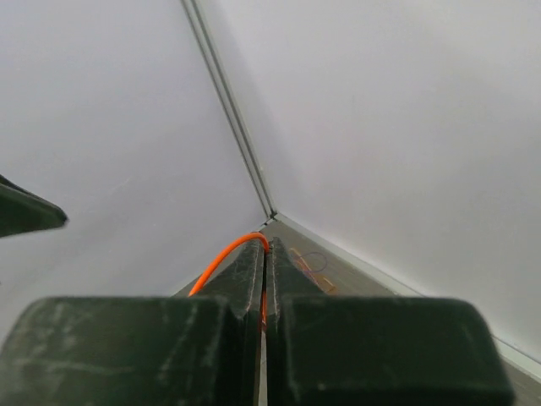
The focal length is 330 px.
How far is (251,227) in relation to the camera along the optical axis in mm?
1009

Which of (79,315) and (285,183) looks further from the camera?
(285,183)

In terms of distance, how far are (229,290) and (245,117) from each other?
77.6cm

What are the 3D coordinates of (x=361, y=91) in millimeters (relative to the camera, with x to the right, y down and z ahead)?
(132, -163, 486)

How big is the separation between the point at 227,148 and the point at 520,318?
0.694 metres

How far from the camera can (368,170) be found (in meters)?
0.574

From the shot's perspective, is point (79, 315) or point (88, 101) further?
point (88, 101)

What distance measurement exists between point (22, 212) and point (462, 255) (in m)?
0.556

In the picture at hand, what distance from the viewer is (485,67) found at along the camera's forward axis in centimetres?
33.9

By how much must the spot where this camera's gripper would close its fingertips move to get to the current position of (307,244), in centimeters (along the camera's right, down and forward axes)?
(9.3, 9.0, 69.8)

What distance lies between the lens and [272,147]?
2.632 feet

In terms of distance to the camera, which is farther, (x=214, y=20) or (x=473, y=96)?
(x=214, y=20)

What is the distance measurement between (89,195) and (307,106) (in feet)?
1.639

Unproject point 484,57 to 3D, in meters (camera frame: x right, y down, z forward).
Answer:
(0.217, -0.149, 0.334)

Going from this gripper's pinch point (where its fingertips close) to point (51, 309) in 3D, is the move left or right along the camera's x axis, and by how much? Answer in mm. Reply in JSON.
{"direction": "left", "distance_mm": 20}

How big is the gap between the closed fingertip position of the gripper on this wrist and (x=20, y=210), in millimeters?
196

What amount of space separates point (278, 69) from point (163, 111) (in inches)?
11.47

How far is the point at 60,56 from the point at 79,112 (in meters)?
0.103

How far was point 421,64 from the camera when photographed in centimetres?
39.0

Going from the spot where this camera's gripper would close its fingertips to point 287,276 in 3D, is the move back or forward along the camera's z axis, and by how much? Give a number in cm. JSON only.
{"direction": "back", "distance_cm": 5.4}

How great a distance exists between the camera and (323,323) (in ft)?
0.108

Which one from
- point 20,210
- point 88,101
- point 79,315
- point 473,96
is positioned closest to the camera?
point 79,315

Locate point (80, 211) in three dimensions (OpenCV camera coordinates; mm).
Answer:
(-415, 20, 713)

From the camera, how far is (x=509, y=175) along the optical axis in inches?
15.03

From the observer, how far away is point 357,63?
0.461 m

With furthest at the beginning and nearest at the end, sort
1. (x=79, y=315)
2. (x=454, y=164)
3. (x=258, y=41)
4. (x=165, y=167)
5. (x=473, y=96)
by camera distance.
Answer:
1. (x=165, y=167)
2. (x=258, y=41)
3. (x=454, y=164)
4. (x=473, y=96)
5. (x=79, y=315)

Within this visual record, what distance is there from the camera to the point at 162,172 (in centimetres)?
79.0
